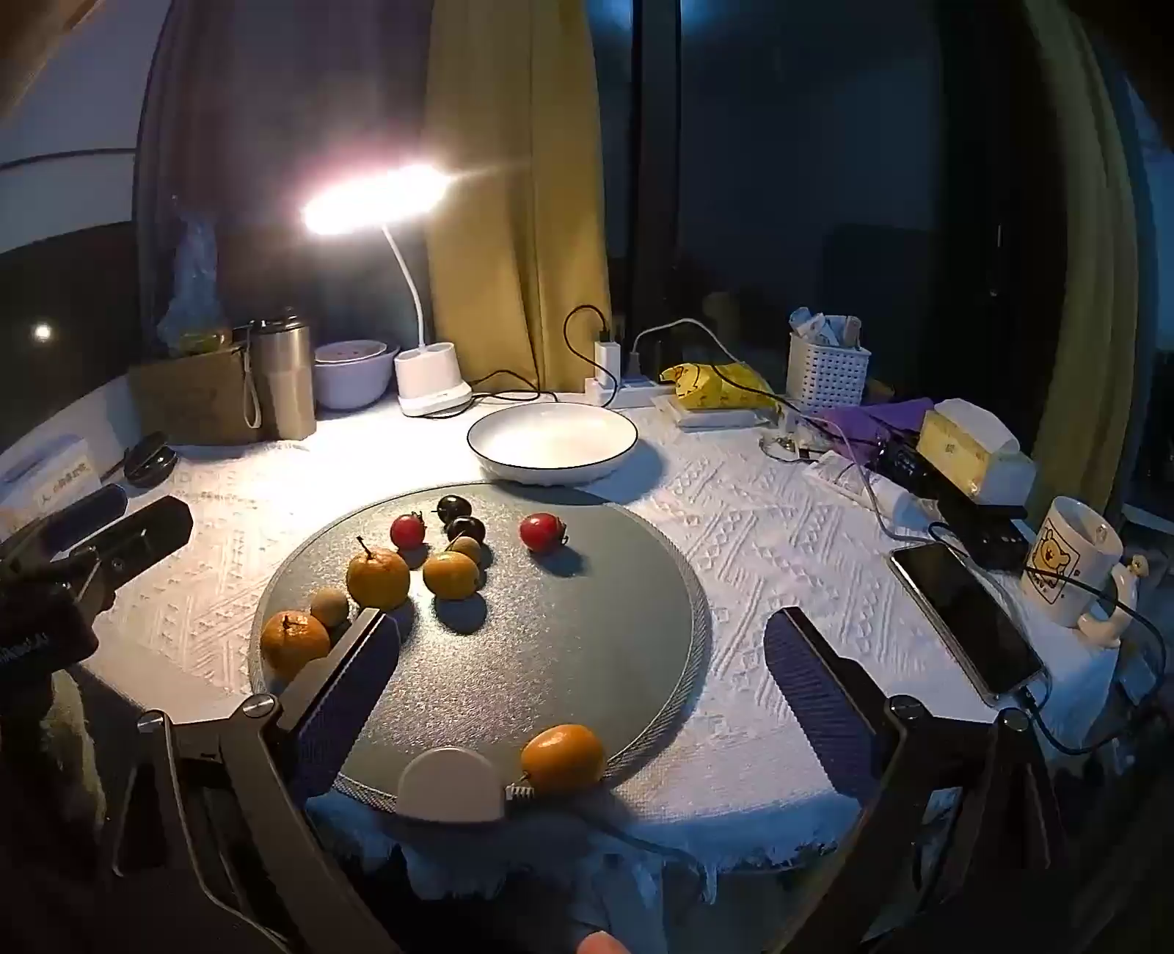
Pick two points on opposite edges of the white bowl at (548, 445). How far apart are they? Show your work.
Real size ≈ 17.3 cm
Opposite edges: (468, 442), (634, 445)
Size in pixels = √((634 − 468)² + (445 − 442)²) = 166 px
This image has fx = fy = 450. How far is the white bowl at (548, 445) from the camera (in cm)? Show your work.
Distance from the camera = focal length × real size / size in pixels = 450 × 17.3 / 166 = 46.9 cm
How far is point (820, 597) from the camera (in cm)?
28.6
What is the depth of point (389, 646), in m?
0.10
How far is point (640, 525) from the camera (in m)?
0.36
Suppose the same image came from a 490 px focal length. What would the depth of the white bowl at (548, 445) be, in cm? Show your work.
Distance from the camera = focal length × real size / size in pixels = 490 × 17.3 / 166 = 51.1 cm
